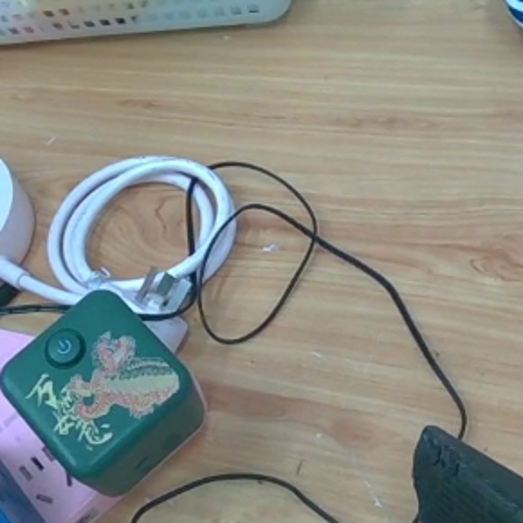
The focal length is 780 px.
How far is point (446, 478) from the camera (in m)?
0.129
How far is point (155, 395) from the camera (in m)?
0.278
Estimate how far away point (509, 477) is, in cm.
11.6
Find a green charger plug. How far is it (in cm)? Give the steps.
Pixel: (96, 383)
Edge pixels: (46, 445), (164, 344)
Size in the image = √((164 − 46)² + (445 − 344)²) = 155 px
True size ≈ 5.6 cm
Distance from the camera = focal length × true size ÷ size in the image = 780 × 5.6 ÷ 155 = 28.2 cm
